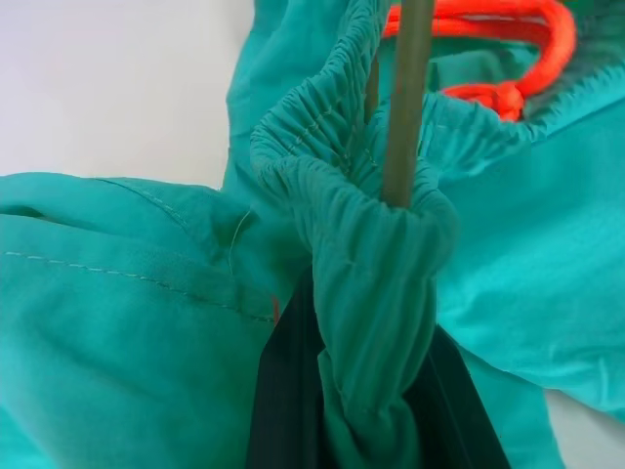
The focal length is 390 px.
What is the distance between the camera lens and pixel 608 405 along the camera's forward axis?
0.110m

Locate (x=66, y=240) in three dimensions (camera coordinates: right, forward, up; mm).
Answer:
(-61, 94, -1)

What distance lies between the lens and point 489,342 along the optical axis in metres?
0.109

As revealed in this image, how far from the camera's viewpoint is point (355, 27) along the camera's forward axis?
9.6 cm

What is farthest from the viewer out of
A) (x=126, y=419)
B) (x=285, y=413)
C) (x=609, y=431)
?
(x=609, y=431)

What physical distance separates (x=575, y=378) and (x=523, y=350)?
1.7cm

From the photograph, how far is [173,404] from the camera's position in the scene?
0.079 m

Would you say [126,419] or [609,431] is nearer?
[126,419]

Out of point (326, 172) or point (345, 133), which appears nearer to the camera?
point (326, 172)

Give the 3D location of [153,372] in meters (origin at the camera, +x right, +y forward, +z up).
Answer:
(-0.034, 0.081, -0.029)

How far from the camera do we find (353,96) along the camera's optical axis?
8.8 centimetres

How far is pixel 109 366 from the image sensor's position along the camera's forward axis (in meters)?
0.080

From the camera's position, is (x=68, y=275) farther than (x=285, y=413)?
Yes

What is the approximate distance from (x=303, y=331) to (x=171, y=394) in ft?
0.121

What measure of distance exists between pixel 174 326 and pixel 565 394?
116 millimetres

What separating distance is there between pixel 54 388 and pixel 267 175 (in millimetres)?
62

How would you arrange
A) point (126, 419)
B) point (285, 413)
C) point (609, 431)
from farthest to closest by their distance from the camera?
point (609, 431), point (126, 419), point (285, 413)

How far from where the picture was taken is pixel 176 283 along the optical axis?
3.61 inches

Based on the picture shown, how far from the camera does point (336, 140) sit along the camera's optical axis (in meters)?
0.086

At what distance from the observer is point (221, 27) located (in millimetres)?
221

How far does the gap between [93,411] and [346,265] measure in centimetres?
6.0

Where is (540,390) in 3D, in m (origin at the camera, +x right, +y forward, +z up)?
(0.069, 0.116, -0.047)
